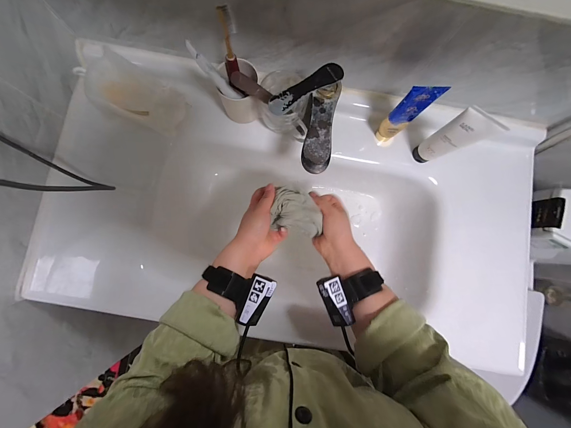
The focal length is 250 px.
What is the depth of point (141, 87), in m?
0.419
